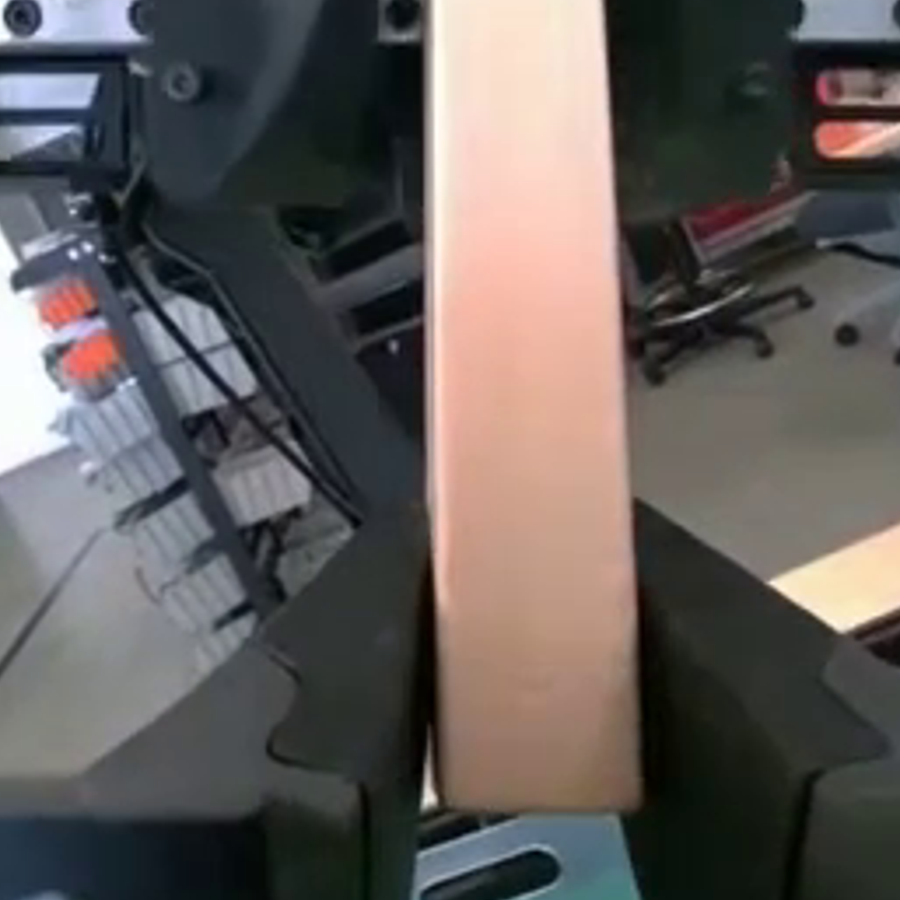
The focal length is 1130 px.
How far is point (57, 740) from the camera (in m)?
3.006
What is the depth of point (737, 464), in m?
2.834
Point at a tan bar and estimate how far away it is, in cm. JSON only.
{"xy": [537, 747], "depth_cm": 8.1}
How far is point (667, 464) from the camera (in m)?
3.026
